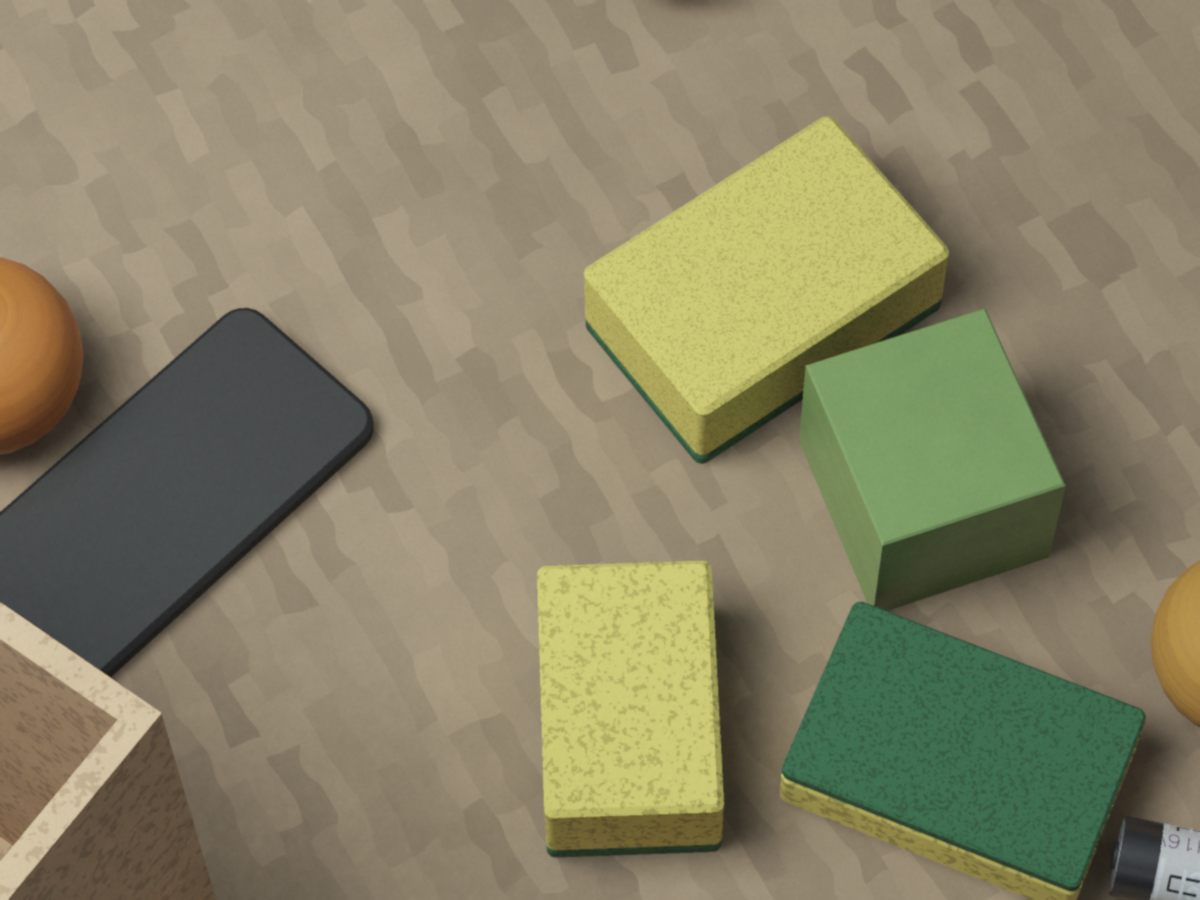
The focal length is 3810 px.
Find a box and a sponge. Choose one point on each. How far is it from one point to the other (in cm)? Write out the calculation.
Box: pixel (930, 461), depth ≈ 122.4 cm
Sponge: pixel (961, 755), depth ≈ 121.2 cm
Difference across the image ≈ 9.4 cm
Depth difference = 122.4 - 121.2 = 1.2 cm
Straight-line distance = sqrt(difference across the image^2 + depth difference^2) = sqrt(9.4^2 + 1.2^2) = 9.5 cm
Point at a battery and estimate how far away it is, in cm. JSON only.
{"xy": [1155, 862], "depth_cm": 119.6}
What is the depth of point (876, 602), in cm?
125.2
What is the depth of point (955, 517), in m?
1.22
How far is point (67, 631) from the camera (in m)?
1.25
